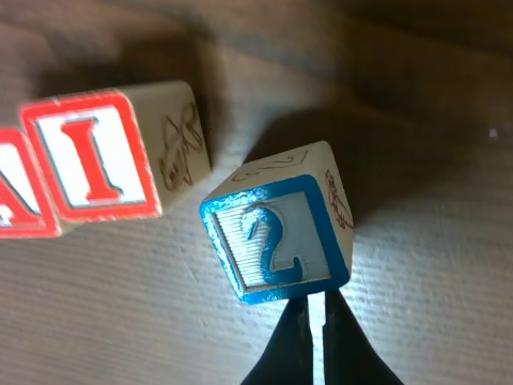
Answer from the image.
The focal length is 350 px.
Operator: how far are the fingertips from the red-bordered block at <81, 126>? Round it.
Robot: 3 inches
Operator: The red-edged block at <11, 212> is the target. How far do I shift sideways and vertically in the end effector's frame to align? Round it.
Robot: 3 inches left and 1 inch up
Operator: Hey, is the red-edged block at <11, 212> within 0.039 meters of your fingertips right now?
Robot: no
